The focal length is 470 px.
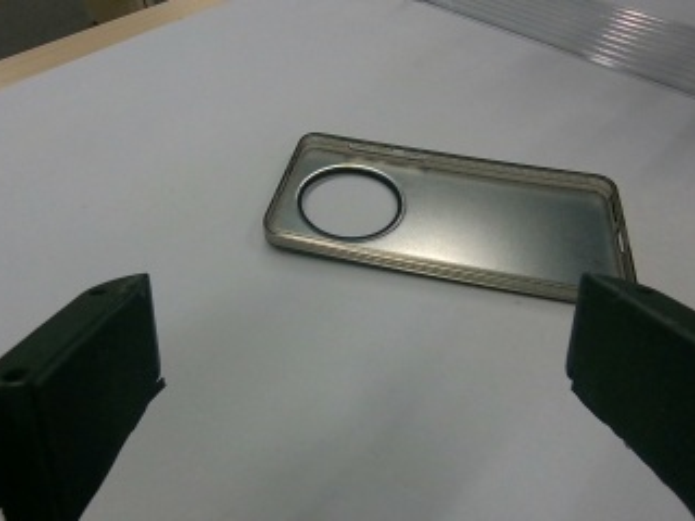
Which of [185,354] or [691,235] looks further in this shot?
[691,235]

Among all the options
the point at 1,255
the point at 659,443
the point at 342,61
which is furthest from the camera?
the point at 342,61

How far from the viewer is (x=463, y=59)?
348 mm

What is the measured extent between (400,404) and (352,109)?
0.20 metres

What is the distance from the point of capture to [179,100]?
1.009ft

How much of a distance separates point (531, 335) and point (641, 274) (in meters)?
0.07

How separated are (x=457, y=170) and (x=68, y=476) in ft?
0.78

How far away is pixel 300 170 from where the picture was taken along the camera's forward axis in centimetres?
26.0

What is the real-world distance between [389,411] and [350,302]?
0.05 meters

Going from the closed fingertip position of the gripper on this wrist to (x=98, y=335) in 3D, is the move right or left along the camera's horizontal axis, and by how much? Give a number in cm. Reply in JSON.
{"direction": "left", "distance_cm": 4.4}

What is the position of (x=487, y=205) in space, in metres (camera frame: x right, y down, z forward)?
(0.072, -0.029, 0.247)

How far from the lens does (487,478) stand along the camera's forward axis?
15.8 cm

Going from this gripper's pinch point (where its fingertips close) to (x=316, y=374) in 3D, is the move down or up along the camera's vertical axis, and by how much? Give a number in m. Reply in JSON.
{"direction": "down", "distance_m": 0.037}

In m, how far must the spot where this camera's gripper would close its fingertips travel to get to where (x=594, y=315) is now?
0.05

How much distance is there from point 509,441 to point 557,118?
215 mm

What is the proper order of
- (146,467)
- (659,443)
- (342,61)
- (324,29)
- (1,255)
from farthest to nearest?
(324,29) → (342,61) → (1,255) → (146,467) → (659,443)

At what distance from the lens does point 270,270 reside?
215 mm

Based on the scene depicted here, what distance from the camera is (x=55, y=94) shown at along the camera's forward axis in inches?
12.26

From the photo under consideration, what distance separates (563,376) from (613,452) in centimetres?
3.0

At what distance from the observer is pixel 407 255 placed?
222 mm

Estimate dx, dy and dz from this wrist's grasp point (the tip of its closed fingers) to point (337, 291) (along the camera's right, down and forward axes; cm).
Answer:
(-0.9, 0.7, 9.5)

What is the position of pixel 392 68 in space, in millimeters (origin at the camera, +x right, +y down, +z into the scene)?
(31, -138, 337)

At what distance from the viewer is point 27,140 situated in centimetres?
27.7

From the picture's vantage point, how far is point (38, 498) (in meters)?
0.06

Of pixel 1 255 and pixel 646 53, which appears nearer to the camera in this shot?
pixel 1 255

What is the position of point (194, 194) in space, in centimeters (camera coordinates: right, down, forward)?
(-8.2, -3.5, 24.7)
